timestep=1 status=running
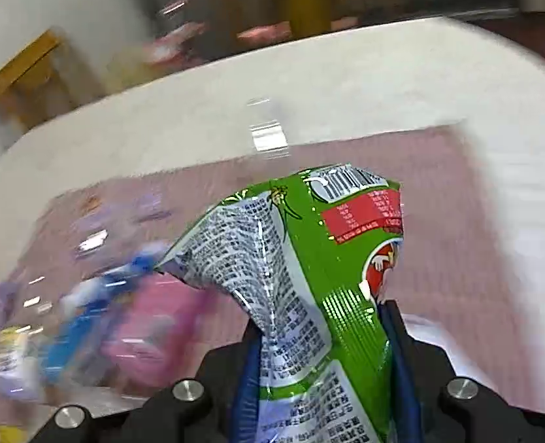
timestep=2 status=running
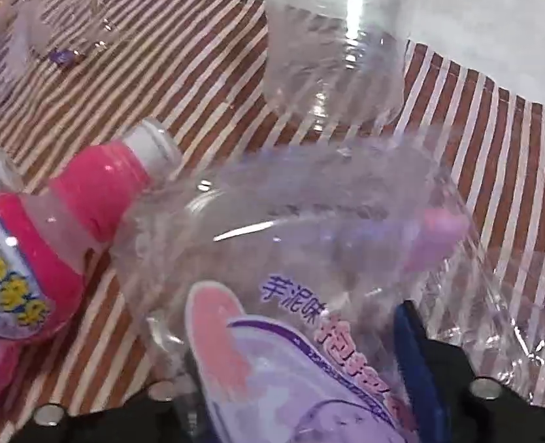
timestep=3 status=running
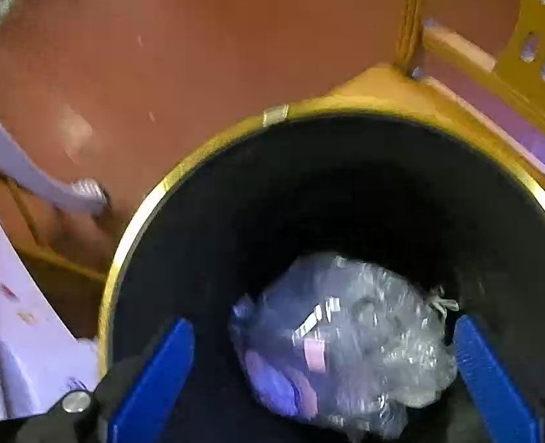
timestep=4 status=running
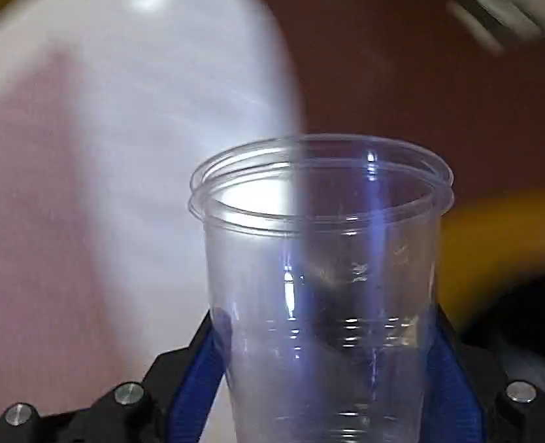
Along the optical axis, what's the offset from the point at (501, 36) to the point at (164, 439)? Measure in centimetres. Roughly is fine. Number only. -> -114
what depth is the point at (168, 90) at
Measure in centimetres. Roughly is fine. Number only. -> 28
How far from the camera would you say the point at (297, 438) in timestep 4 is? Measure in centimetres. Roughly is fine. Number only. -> 9
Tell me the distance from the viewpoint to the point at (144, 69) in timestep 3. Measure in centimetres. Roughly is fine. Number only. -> 124
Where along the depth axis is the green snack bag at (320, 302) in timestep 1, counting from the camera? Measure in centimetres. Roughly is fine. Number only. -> 10
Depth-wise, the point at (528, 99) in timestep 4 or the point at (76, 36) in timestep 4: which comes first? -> point at (76, 36) in timestep 4
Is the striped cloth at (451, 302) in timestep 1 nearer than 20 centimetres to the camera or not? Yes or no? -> No.
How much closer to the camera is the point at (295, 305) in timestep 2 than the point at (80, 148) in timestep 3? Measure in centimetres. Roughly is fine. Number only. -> 113
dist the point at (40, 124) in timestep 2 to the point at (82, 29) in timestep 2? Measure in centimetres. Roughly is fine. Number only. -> 7
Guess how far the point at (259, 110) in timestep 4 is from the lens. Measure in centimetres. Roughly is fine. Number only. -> 24
